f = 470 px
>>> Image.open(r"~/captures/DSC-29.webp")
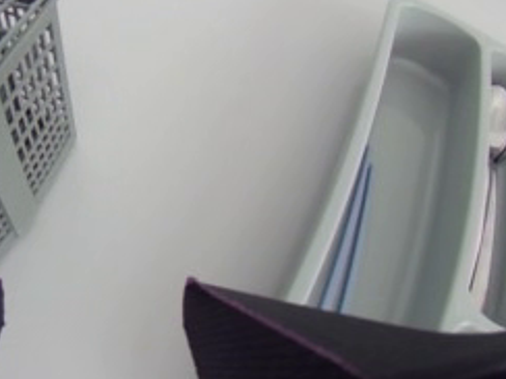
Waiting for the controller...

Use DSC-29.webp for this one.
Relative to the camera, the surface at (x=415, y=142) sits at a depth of 34.3 cm.
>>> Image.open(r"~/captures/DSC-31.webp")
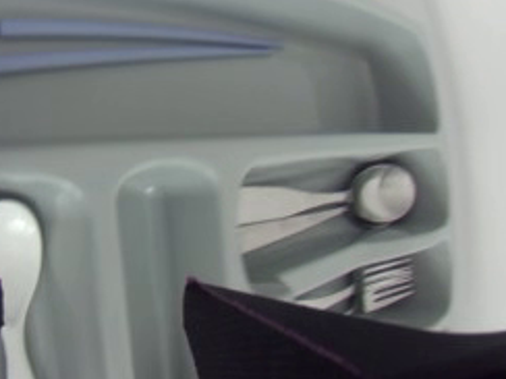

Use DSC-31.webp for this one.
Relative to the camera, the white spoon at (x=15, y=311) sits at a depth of 14.1 cm.
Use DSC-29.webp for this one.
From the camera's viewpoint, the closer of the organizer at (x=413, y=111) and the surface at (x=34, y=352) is the surface at (x=34, y=352).
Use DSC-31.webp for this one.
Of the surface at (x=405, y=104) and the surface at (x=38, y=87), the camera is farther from the surface at (x=405, y=104).
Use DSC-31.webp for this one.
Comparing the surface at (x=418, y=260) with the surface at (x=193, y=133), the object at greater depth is the surface at (x=418, y=260).
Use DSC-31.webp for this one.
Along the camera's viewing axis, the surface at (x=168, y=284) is 18.5 cm out.
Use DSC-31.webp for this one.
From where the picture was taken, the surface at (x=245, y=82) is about 25.4 cm away.
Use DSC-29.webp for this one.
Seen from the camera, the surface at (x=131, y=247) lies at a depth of 25.9 cm.
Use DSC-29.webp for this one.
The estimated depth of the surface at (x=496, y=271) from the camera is 29.1 cm.
